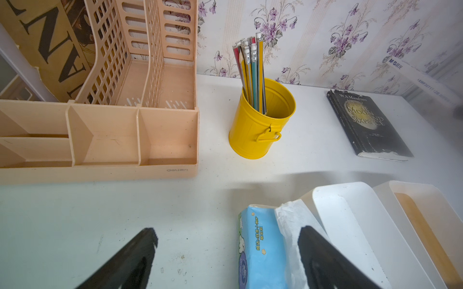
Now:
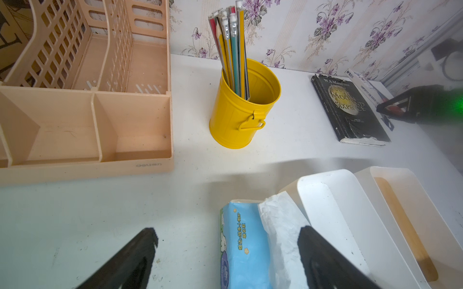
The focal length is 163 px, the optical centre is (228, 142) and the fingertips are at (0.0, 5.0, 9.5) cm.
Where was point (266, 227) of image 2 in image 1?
[282, 230]
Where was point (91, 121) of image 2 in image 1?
[135, 131]
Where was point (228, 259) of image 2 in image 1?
[247, 258]
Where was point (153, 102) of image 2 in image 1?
[184, 116]
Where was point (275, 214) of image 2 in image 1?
[291, 218]
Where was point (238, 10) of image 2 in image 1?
[257, 40]
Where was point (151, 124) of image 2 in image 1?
[179, 135]
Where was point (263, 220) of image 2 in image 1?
[279, 224]
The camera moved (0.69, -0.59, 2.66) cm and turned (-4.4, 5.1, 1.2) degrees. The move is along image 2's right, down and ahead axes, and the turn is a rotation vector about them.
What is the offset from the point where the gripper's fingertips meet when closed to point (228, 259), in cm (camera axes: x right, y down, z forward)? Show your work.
Same point in image 1: (247, 258)
Lens distortion: small
With the camera's turn undone = (247, 258) rotated by (4.4, -5.1, -1.2) degrees = (234, 239)
Shift in y = 239 - 259 = -20 px
Pixels from centre = 239 - 142 = 97 px
Depth = (focal length * move down - pixels from centre * move ahead) / shift = (163 * (-0.59) - 97 * 2.66) / (-20) = (-96.17 - 258.02) / (-20) = -354.19 / (-20) = 17.7 cm
Right of the camera: about 0.0 cm
Down from the camera: about 12.0 cm
Offset = (right, down, depth) - fingertips = (0.0, 12.0, 17.7) - (0.0, 5.0, 9.5) = (0.0, 7.0, 8.2) cm
Between the fingers? no
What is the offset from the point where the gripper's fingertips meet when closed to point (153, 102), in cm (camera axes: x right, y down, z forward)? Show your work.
Same point in image 1: (184, 116)
Lens distortion: small
With the camera's turn undone = (184, 116) rotated by (4.4, -5.1, -1.2) degrees = (166, 103)
Shift in x = 166 - 153 = 13 px
Pixels from centre = 166 - 228 = -62 px
Depth = (focal length * move right - pixels from centre * move ahead) / shift = (163 * 0.69 - (-62) * 2.66) / 13 = (112.47 - (-164.92)) / 13 = 277.39 / 13 = 21.3 cm
Right of the camera: about -9.8 cm
Down from the camera: about -4.9 cm
Offset = (right, down, depth) - fingertips = (-9.8, -4.9, 21.3) - (0.0, 5.0, 9.5) = (-9.8, -9.9, 11.8) cm
Between the fingers? no
